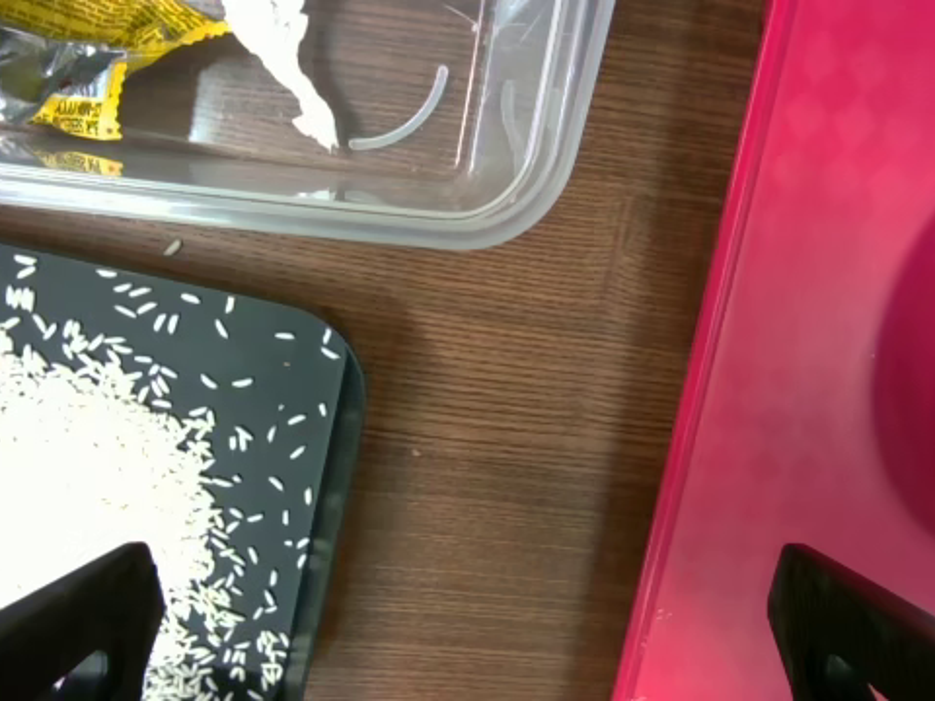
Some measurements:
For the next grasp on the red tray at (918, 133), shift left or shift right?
right
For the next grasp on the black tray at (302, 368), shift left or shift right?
left
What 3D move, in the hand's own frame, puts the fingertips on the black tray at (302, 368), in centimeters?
5.6 cm to the left; 2.6 cm down; 11.8 cm forward
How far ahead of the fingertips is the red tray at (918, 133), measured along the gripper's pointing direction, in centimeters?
15.3 cm
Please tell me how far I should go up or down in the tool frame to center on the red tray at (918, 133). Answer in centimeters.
4.6 cm up
